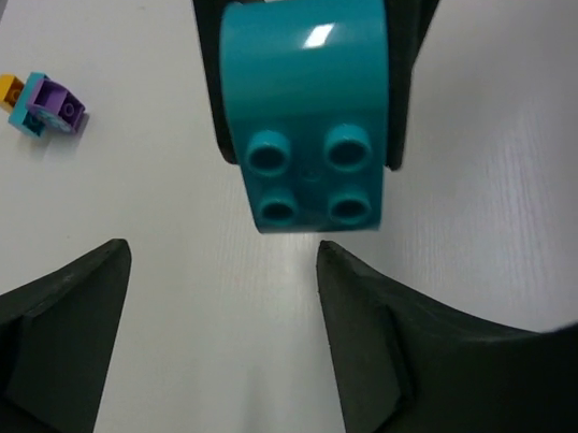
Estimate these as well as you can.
Question: If a grasp were aimed at the exact centre of this view, on which side of the gripper would the small orange plastic brick at <5, 91> be, right or left?
Answer: left

Question: If a detector's box slid from the hollow teal block at <304, 63> onto the small orange plastic brick at <5, 91> by mistake, did it slide right or left?
Answer: left

Question: If this photo is mirrored horizontally, which side of the hollow teal block at <304, 63> will the purple brick at <52, 102> be on, right or left?
Answer: right

